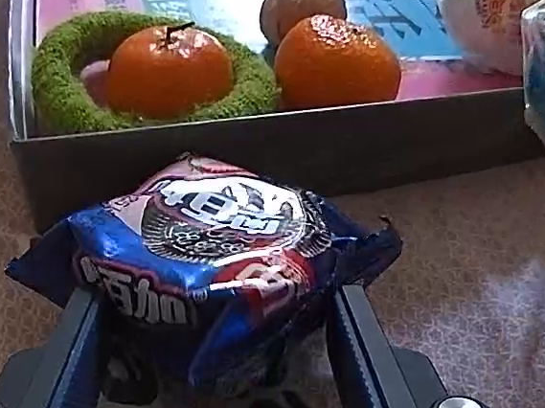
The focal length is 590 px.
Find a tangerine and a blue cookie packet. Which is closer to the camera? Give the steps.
Tangerine: at (170, 68), depth ≈ 17.0 cm
Blue cookie packet: at (223, 244), depth ≈ 11.2 cm
Compare the depths: 11.2 < 17.0
Answer: blue cookie packet
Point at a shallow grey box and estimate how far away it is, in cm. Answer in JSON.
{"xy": [280, 151], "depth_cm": 16.1}
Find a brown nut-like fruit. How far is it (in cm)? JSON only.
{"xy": [300, 1], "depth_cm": 20.8}
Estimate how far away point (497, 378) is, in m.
0.135
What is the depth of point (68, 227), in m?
0.122
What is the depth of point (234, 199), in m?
0.123
